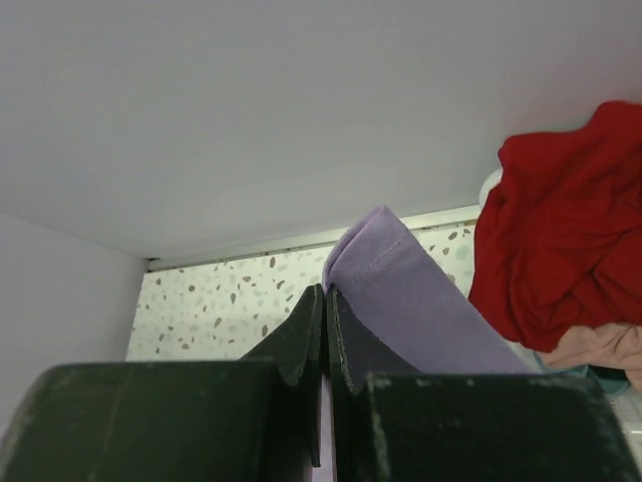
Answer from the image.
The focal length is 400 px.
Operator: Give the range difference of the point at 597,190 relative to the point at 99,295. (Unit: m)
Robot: -0.479 m
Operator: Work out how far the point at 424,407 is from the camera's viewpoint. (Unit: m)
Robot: 0.032 m
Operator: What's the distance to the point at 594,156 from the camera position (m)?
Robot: 0.354 m
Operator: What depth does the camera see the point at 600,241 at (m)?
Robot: 0.358 m
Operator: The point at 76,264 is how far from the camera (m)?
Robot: 0.808 m
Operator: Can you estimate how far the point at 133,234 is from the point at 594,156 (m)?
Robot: 0.750 m
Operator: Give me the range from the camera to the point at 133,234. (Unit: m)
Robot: 0.768 m
